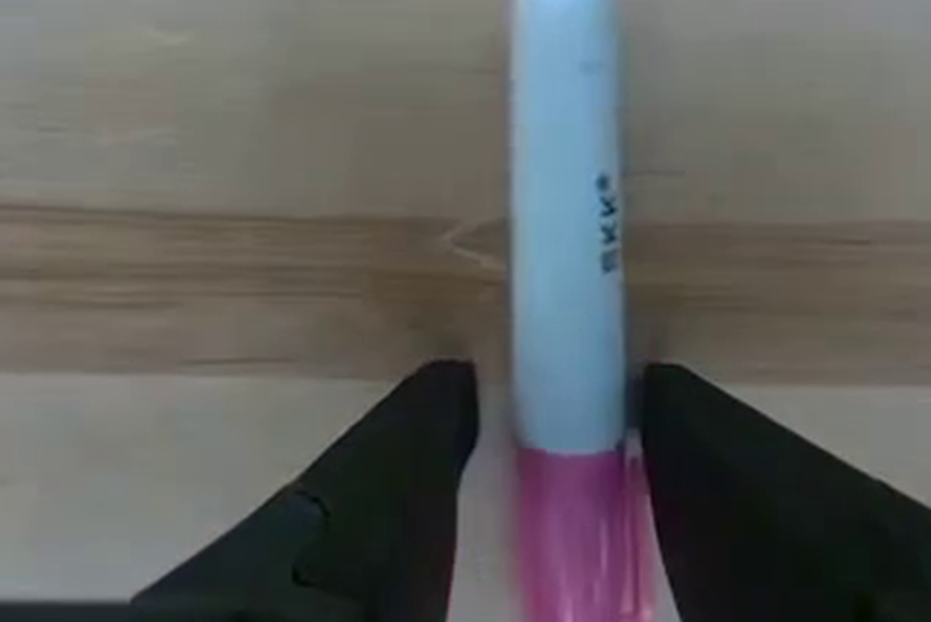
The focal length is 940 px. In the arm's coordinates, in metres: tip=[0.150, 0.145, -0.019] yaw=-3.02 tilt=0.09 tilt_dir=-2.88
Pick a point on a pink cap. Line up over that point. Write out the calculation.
Pink cap: at (582, 582)
Going straight down, the gripper lands at: (547, 393)
Error right in the picture ≈ 0.003 m
Error up in the picture ≈ -0.018 m
Picture right, in the arm's axes = (cos(yaw), sin(yaw)) = (cos(-3.02), sin(-3.02)) = (-0.993, -0.121)
Picture up, in the arm's axes = (-sin(yaw), cos(yaw)) = (0.121, -0.993)
Move = error right × picture right + error up × picture up = 0.003 × (-0.993, -0.121) + (-0.018) × (0.121, -0.993) = (-0.005, 0.018) m
Goal = tip + move = (0.150, 0.145) + (-0.005, 0.018) = (0.145, 0.163) m
Distance to move = √((-0.005)² + 0.018²) = 0.019 m
Lined up to begin with (within 0.02 m)? 0.019 < 0.02, so yes
